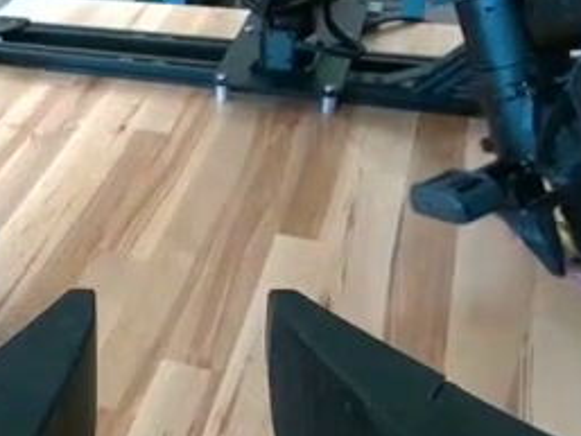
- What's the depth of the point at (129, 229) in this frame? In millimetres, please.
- Looks like 596 mm.
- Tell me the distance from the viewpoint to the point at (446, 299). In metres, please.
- I'd estimate 0.552 m.
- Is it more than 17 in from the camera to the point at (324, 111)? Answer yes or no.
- Yes
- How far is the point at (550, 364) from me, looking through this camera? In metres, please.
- It's 0.511 m away.
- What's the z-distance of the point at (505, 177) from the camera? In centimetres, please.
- 51.5 cm or so.
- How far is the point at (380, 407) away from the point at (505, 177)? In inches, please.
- Approximately 18.2 in.
